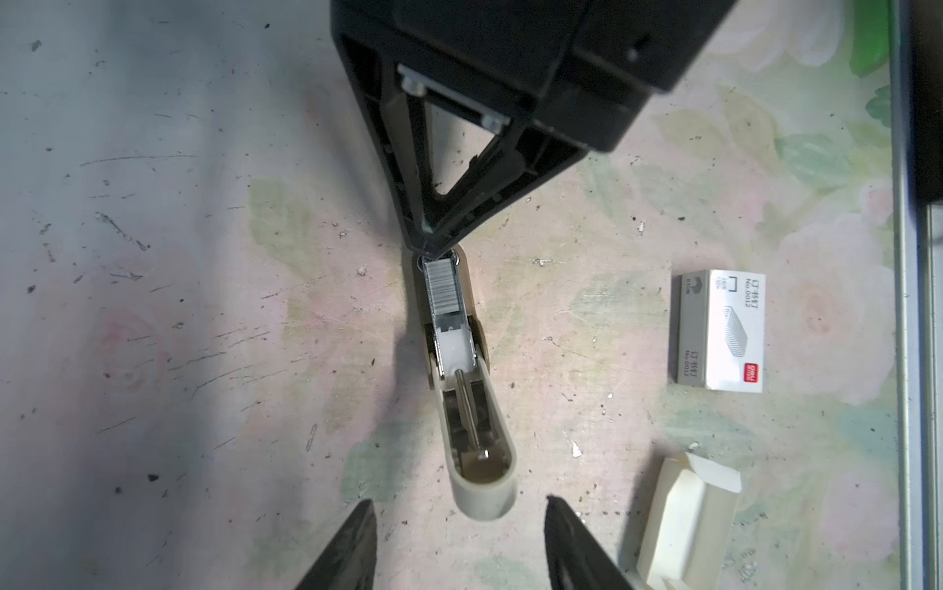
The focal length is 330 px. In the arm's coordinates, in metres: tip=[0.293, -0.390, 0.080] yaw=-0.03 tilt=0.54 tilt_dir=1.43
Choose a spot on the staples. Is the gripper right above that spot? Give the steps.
Staples: at (443, 291)
Going straight down, the gripper lands at: (454, 496)
Error right in the image ≈ -0.002 m
Error up in the image ≈ 0.066 m
Image right, in the arm's axes = (cos(yaw), sin(yaw)) = (cos(-0.03), sin(-0.03)) = (1.000, -0.030)
Image up, in the arm's axes = (-sin(yaw), cos(yaw)) = (0.030, 1.000)
Move = error right · image right + error up · image up = -0.002 · (1.000, -0.030) + 0.066 · (0.030, 1.000) = (0.000, 0.066) m
New position = tip + move = (0.293, -0.390) + (0.000, 0.066) = (0.293, -0.324) m
Length of the move = √(0.000² + 0.066²) = 0.066 m
Lined up (within 0.02 m)? 0.066 ≥ 0.02, so no
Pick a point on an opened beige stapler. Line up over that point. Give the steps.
Opened beige stapler: at (462, 357)
Going straight down, the gripper lands at: (454, 496)
Error right in the image ≈ 0.006 m
Error up in the image ≈ 0.039 m
Image right, in the arm's axes = (cos(yaw), sin(yaw)) = (cos(-0.03), sin(-0.03)) = (1.000, -0.030)
Image up, in the arm's axes = (-sin(yaw), cos(yaw)) = (0.030, 1.000)
Move = error right · image right + error up · image up = 0.006 · (1.000, -0.030) + 0.039 · (0.030, 1.000) = (0.007, 0.039) m
New position = tip + move = (0.293, -0.390) + (0.007, 0.039) = (0.300, -0.351) m
Length of the move = √(0.007² + 0.039²) = 0.040 m
Lined up before moving (within 0.02 m)? 0.040 ≥ 0.02, so no
